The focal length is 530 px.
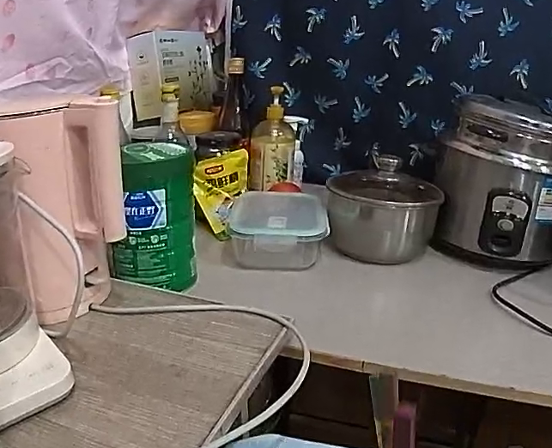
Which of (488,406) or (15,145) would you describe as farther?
(488,406)

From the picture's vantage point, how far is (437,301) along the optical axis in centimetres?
69.7

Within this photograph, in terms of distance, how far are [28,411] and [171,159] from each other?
341mm

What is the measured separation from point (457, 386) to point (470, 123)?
0.439 metres

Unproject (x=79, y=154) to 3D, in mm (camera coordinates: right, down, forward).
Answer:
(-211, -80, 536)

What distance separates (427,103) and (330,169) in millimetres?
272

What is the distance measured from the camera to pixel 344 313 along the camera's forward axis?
662 mm

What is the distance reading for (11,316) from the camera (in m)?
0.469

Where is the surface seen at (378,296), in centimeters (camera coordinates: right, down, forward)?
(13.9, 9.8, 70.5)

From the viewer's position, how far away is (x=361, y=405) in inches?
24.47

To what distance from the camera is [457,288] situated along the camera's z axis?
2.423 ft

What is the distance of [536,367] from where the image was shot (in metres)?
0.545

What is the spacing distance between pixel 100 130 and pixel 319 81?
69.6cm

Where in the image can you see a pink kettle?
(63, 213)

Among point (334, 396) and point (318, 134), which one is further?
point (318, 134)

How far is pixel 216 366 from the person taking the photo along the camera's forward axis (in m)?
0.504

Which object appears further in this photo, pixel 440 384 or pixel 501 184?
pixel 501 184

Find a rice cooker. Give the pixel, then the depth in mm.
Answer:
[509, 187], 745 mm

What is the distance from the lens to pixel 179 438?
1.335 feet
